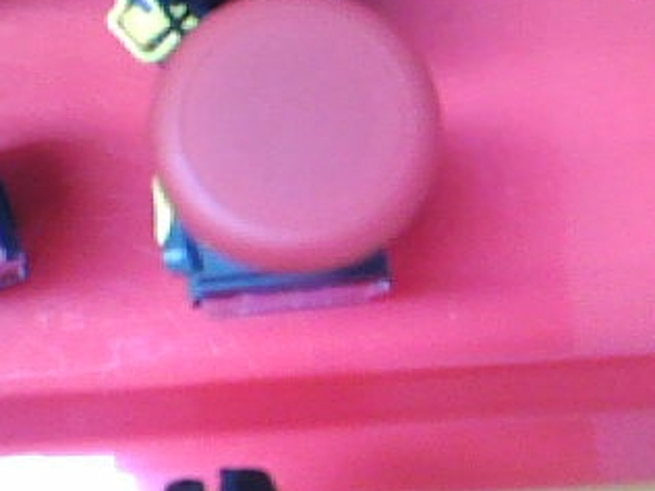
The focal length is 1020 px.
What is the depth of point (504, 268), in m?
0.205
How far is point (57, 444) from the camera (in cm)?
17.4
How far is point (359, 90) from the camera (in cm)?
13.1
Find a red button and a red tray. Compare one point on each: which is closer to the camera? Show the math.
Red button: pixel (295, 114), depth: about 13.1 cm
Red tray: pixel (637, 297), depth: about 20.3 cm
Depths: 13.1 < 20.3
Answer: red button
